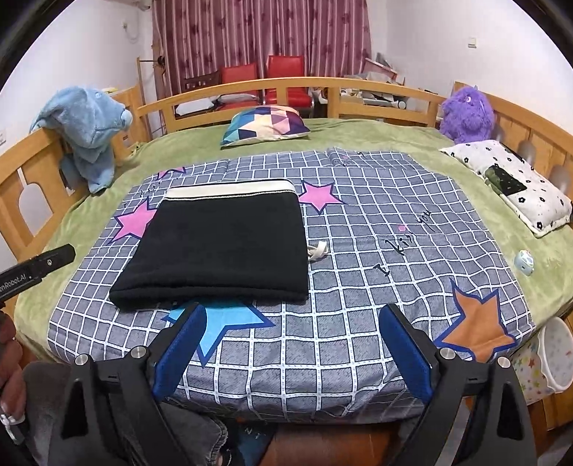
How far is point (239, 298) away from point (130, 150) (metres)?
Answer:
1.245 m.
How far is point (352, 362) away from point (369, 290) (metres)?
Answer:
0.116 m.
How far is point (387, 66) away from point (304, 411) (metres)?
Answer:
2.526 m.
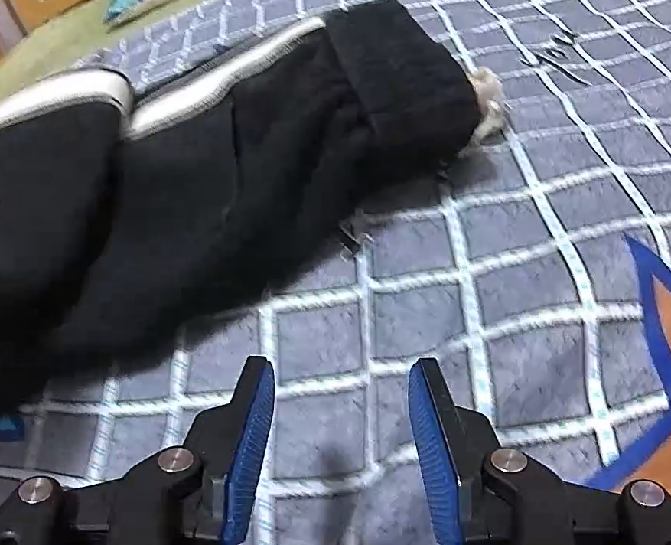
How far is point (521, 257) away from point (493, 174) (metres)?
Answer:
0.056 m.
How far is point (5, 345) away from point (606, 239) (metres)?
Answer:
0.274 m.
How far is point (535, 48) away from point (87, 430) (metres)?
Answer:
0.359 m.
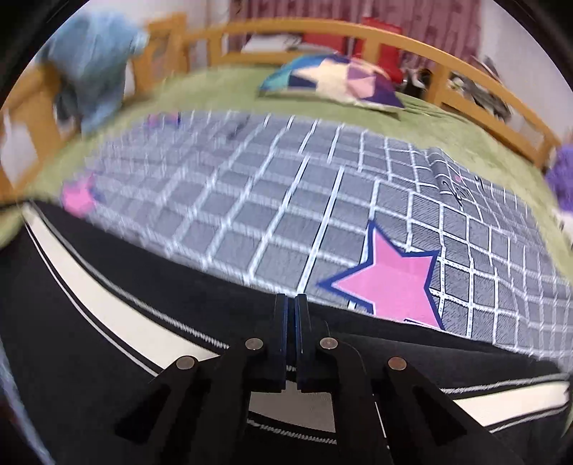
How far is point (453, 390) away from point (274, 103) (metres)?
Answer:
0.555 m.
How far is point (117, 170) away from point (323, 170) (metres)?
Answer:
0.315 m.
How far is point (428, 290) away from point (256, 168) (metres)?
Answer:
0.221 m.
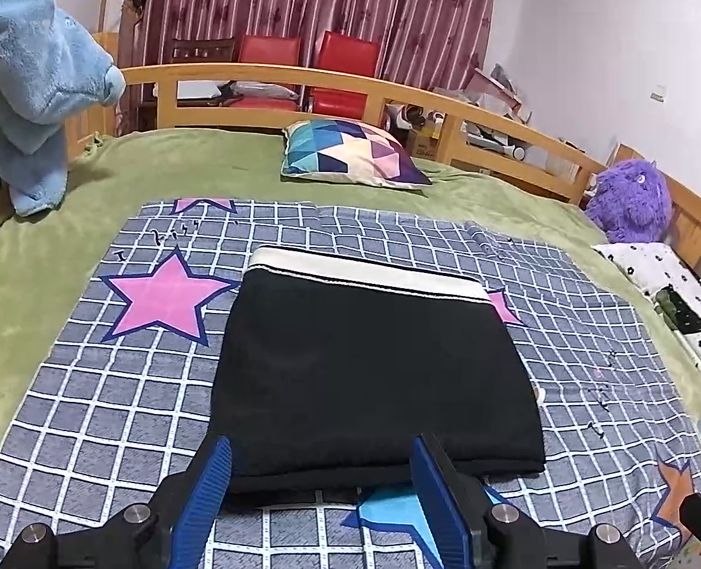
How far is point (54, 223) away from point (435, 240) (metres)?
Answer:
0.724 m.
How far is point (110, 240) away from point (328, 32) (metres)?
Answer:
2.082 m.
How far is point (588, 397) away from point (210, 239) (metres)?
Answer:
0.590 m.
